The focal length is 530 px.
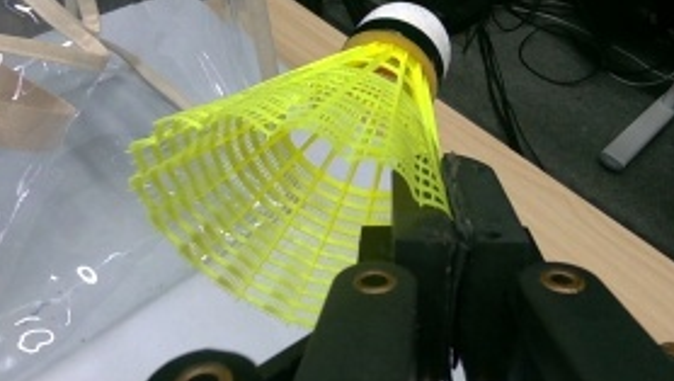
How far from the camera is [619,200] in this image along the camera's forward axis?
1.246m

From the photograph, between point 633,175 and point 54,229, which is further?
point 633,175

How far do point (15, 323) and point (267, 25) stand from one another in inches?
8.45

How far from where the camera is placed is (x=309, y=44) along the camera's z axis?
1.749 ft

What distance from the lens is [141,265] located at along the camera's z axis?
0.339 meters

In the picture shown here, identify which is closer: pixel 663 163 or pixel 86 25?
pixel 86 25

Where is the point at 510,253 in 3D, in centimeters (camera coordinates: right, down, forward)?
(2.6, 0.9, 7.6)

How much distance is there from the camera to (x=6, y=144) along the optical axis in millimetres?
301

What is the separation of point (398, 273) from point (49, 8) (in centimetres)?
33.9

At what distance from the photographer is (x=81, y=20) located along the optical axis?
0.360 metres

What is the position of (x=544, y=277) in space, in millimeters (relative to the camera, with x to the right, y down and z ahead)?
(28, 12, 70)

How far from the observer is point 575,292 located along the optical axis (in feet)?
0.218

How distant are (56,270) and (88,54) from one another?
0.129 metres

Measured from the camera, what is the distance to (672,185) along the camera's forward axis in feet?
4.214

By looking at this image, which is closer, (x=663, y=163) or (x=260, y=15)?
(x=260, y=15)

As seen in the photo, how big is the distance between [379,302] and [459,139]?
1.339 ft

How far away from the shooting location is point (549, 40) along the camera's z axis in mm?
1669
